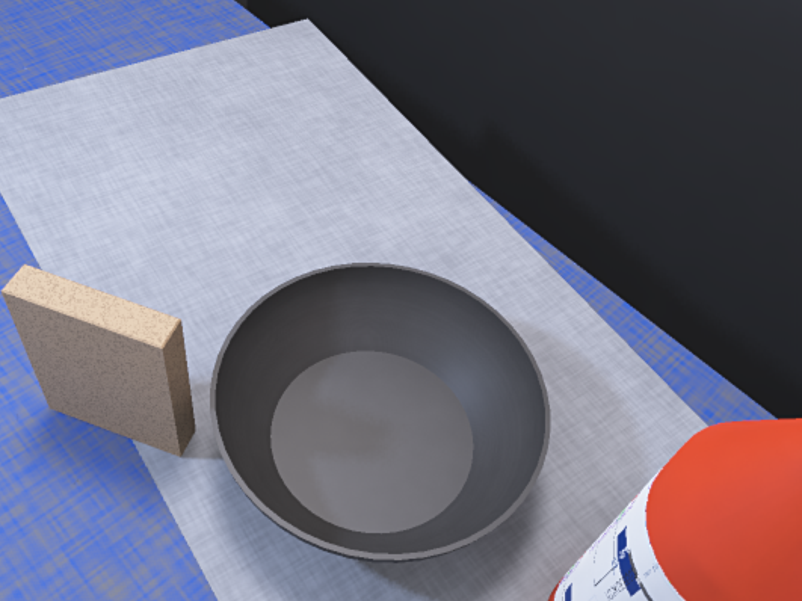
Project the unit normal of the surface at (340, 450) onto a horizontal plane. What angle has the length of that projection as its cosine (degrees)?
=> 90
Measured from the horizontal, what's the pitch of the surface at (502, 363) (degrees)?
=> 62
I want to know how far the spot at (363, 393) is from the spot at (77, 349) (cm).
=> 15.1
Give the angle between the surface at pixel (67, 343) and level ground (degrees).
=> 90
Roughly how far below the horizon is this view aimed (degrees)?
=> 51
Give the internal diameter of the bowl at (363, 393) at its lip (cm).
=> 15.9
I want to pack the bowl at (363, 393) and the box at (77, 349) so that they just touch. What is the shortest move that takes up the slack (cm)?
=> 1.0
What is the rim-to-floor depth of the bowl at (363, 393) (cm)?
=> 4.4
